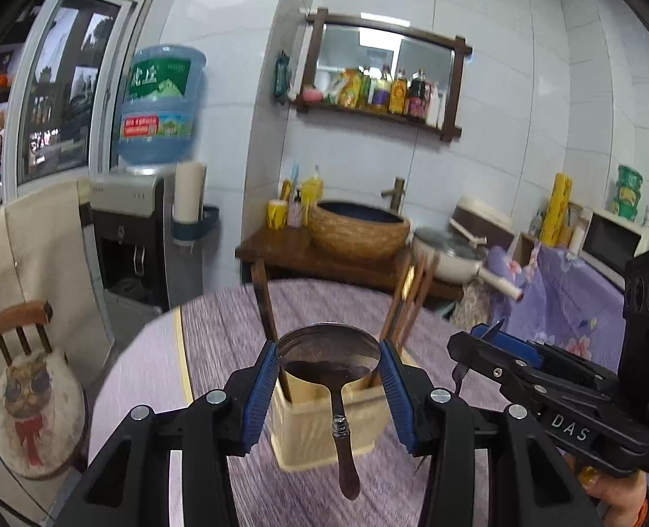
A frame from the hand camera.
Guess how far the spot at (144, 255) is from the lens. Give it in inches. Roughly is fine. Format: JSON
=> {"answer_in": 27}
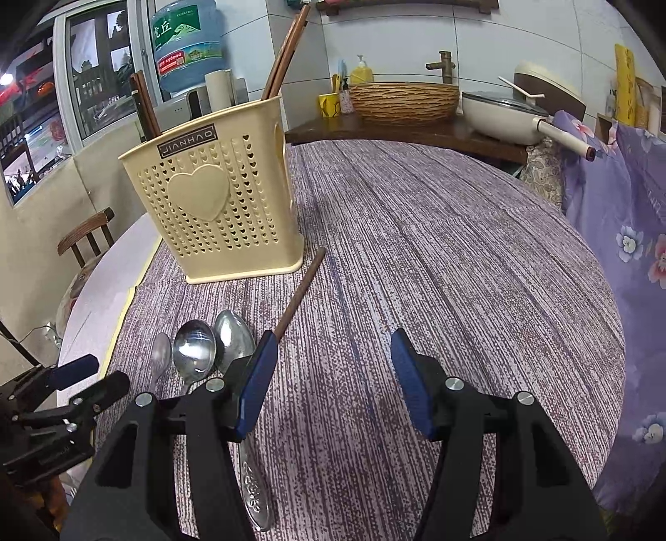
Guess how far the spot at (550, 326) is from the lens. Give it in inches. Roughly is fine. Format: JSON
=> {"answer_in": 6}
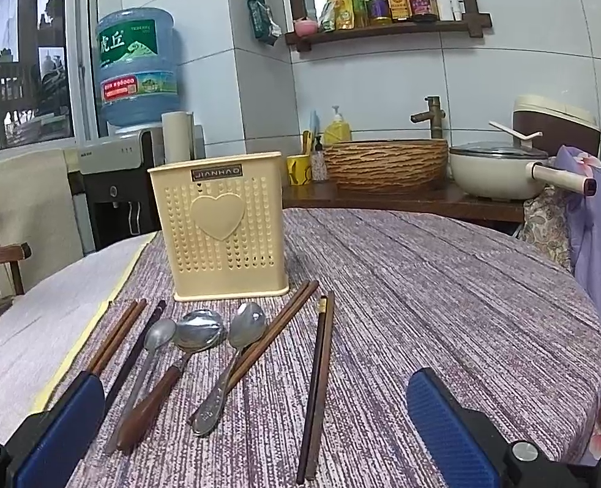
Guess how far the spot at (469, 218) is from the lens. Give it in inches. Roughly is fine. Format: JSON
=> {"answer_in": 34}
